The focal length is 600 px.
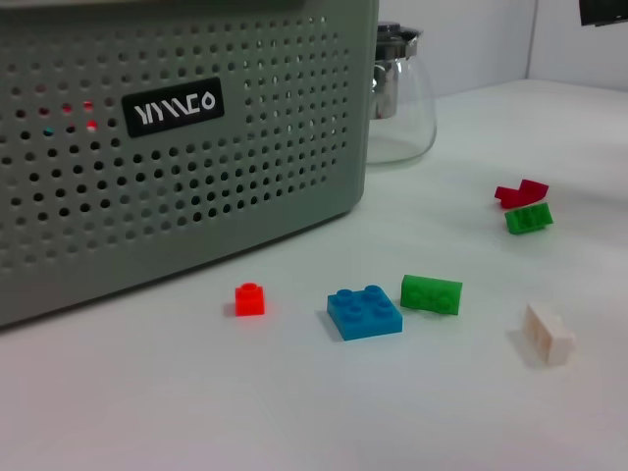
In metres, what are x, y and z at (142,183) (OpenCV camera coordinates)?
(-0.089, -0.030, 0.323)

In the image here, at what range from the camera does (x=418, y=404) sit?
0.261 metres

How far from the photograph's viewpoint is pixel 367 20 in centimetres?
39.6

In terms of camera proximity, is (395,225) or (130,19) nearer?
(130,19)

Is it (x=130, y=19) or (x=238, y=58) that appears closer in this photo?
(x=130, y=19)

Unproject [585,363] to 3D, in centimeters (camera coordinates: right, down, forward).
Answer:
(13.2, 5.9, 28.7)

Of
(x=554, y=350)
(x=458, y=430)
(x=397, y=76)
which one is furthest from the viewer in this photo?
(x=397, y=76)

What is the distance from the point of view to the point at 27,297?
1.013 ft

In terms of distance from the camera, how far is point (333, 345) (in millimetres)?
302

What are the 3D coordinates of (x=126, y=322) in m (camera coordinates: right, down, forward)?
(-0.098, 0.045, 0.324)

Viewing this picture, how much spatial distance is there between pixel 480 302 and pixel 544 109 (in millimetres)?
534

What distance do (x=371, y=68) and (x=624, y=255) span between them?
0.682 feet

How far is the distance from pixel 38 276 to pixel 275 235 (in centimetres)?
15.0

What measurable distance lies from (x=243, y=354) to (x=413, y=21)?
619 mm

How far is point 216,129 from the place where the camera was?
0.341m

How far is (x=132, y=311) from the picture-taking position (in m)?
0.334

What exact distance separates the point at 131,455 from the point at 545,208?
324mm

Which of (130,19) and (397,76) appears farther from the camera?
(397,76)

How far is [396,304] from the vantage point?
1.108 feet

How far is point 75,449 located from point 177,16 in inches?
8.23

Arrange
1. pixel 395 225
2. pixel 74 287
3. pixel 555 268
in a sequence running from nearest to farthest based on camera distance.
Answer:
1. pixel 74 287
2. pixel 555 268
3. pixel 395 225

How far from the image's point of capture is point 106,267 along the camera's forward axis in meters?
0.327

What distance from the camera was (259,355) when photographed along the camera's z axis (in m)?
0.295
